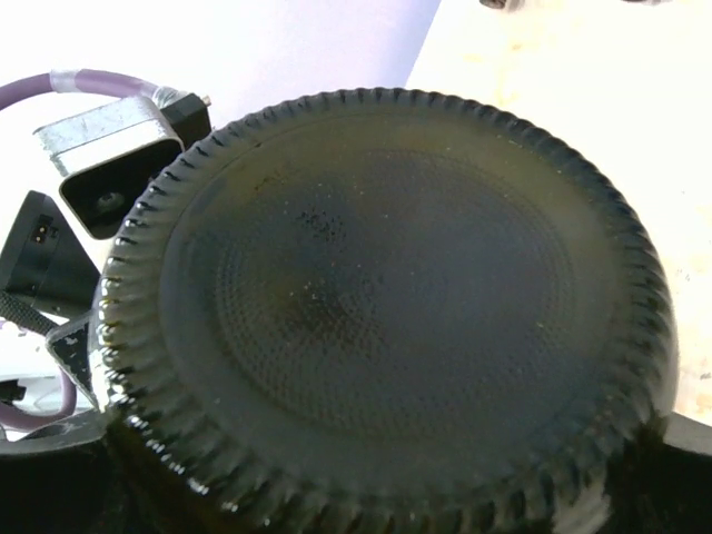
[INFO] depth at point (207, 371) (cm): 7.2
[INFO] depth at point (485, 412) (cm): 6.9
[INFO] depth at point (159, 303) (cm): 7.8
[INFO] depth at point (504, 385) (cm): 7.2
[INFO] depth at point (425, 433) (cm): 6.7
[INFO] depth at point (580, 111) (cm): 38.0
